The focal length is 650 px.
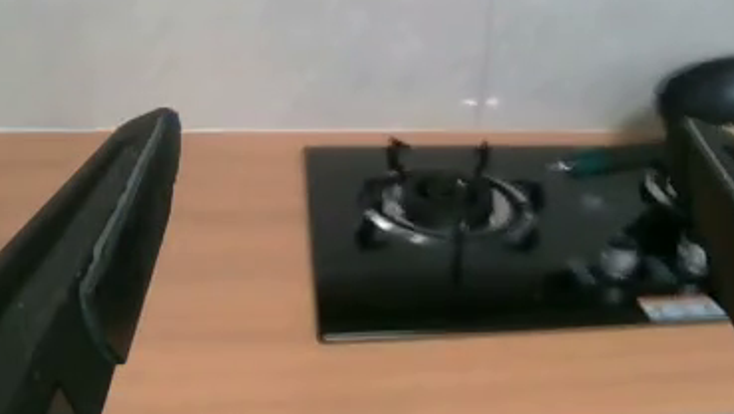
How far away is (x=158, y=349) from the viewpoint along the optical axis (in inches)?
22.17

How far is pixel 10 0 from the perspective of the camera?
0.864 meters

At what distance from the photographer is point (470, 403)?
0.538 meters

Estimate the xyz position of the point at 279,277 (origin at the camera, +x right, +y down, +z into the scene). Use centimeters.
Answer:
(-8.7, 6.9, 66.0)

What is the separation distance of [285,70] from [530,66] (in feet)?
1.230

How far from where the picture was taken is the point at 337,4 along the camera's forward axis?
35.77 inches

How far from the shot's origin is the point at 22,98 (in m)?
0.938

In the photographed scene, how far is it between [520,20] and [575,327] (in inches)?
20.19

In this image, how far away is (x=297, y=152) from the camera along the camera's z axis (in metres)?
0.927

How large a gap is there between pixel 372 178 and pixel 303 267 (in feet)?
0.685

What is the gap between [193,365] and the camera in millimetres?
548

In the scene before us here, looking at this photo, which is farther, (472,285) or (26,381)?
(472,285)

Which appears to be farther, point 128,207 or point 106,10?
point 106,10

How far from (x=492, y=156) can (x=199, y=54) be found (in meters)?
0.443

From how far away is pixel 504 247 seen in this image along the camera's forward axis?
2.373ft

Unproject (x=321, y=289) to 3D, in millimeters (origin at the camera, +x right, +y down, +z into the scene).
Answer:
(-44, 79, 644)

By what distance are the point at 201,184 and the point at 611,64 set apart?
649 mm

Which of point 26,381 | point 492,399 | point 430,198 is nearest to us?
point 26,381

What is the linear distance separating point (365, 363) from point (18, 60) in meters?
0.686

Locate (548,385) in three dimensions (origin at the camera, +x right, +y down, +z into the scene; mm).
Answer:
(152, 148, 559)

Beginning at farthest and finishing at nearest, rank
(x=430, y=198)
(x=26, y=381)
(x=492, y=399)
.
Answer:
(x=430, y=198), (x=492, y=399), (x=26, y=381)

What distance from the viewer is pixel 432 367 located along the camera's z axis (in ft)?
1.846

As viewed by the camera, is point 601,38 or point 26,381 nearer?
point 26,381
